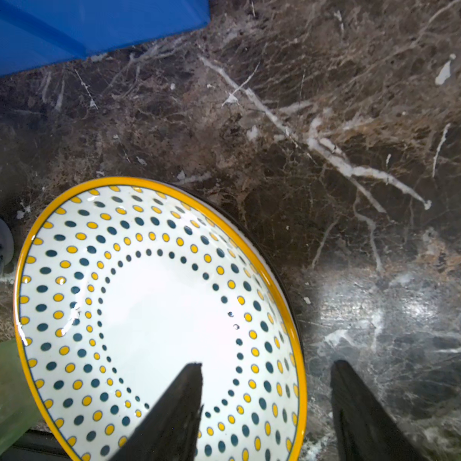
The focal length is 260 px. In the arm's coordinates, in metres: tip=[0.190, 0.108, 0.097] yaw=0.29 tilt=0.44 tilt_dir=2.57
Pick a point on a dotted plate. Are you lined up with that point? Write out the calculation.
Dotted plate: at (148, 290)
Spot straight below the gripper: (282, 333)
Gap right in the picture ≈ -0.112 m
Gap up in the picture ≈ -0.007 m (measured in the arm's xy plane; from this camera angle, the point appears above the landing spot)
Picture right, in the arm's axes = (cos(yaw), sin(yaw)) = (cos(0.29), sin(0.29)) = (0.958, 0.286)
Picture up, in the arm's axes = (-sin(yaw), cos(yaw)) = (-0.286, 0.958)
Move = gap right × picture right + gap up × picture up = -0.112 × (0.958, 0.286) + (-0.007) × (-0.286, 0.958) = (-0.105, -0.039) m
New position = tip + move = (0.190, 0.108) + (-0.105, -0.039) = (0.085, 0.069) m
Distance to move = √((-0.105)² + (-0.039)²) = 0.112 m
Lined up (within 0.02 m)? 0.112 ≥ 0.02, so no
